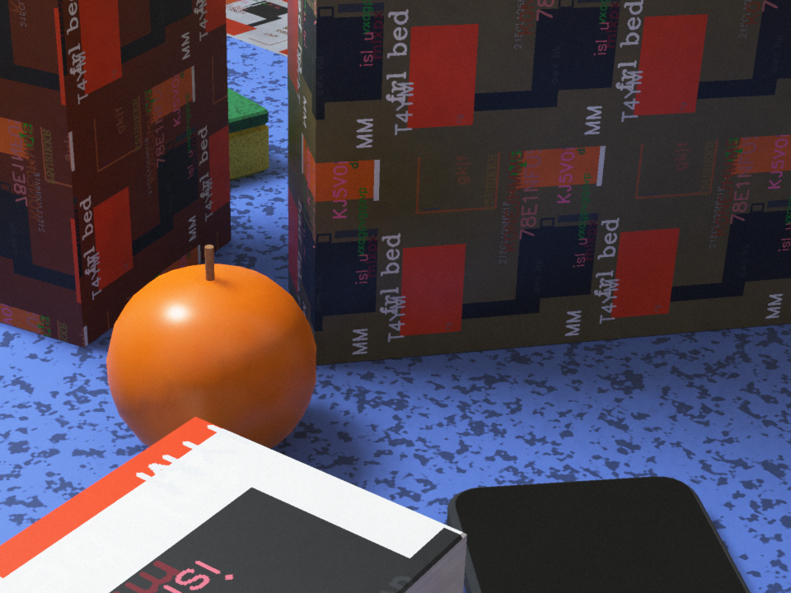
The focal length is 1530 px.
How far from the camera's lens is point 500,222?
19.07 inches

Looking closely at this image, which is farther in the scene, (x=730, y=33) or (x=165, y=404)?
(x=730, y=33)

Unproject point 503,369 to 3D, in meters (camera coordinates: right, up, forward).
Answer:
(0.035, -0.024, 0.497)

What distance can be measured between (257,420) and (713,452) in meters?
0.140

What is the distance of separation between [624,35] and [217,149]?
0.160 metres

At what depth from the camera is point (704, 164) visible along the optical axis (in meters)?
0.491

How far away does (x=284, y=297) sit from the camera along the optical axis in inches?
17.08

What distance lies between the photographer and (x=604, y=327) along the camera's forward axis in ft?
1.681

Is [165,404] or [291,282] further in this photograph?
[291,282]

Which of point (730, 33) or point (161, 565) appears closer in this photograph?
point (161, 565)

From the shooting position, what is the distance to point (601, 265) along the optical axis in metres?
0.500

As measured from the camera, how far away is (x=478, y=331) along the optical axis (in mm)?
502

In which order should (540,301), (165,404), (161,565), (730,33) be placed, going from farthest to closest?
(540,301) > (730,33) > (165,404) > (161,565)

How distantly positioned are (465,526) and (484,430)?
0.061 m

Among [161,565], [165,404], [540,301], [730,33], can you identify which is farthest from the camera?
[540,301]

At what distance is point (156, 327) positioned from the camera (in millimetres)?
417

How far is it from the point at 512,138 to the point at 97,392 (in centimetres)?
15.2

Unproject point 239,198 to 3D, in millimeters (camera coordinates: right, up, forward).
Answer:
(-62, 39, 607)

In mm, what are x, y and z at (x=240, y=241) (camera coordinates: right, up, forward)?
(-58, 21, 573)

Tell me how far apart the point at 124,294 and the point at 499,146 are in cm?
13.9

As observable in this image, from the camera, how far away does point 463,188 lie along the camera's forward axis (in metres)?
0.476

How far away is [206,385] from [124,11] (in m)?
0.134

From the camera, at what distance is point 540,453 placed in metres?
0.455
